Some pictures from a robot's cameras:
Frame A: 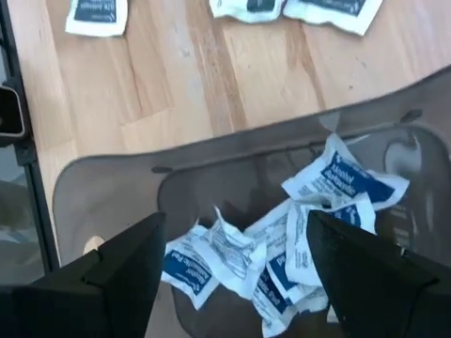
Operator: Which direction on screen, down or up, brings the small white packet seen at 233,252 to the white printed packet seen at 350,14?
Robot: up
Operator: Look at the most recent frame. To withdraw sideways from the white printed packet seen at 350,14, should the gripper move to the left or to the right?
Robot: left
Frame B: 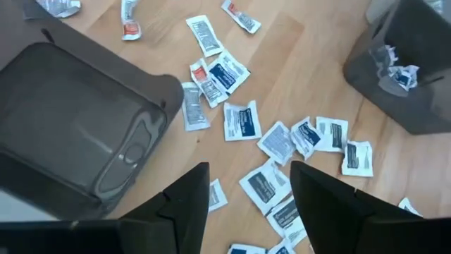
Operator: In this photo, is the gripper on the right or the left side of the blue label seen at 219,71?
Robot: right
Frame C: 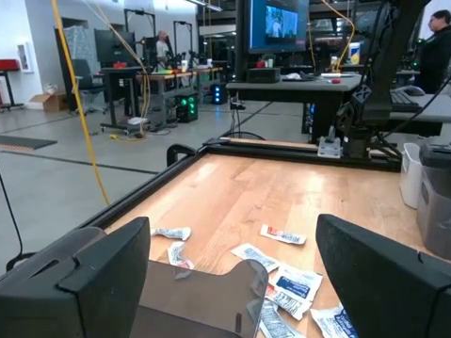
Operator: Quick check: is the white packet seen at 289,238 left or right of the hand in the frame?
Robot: right
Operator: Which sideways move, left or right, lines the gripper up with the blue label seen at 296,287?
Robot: right
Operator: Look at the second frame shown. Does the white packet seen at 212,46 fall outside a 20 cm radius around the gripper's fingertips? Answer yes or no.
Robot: yes
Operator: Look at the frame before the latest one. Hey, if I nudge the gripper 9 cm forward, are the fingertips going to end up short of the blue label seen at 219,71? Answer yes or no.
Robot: yes
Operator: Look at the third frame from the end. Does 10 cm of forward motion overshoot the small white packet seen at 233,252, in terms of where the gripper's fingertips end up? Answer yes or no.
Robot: yes
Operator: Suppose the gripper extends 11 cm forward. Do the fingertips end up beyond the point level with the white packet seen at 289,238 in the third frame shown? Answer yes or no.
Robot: no
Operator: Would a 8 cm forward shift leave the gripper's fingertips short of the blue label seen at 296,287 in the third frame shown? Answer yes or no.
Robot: yes
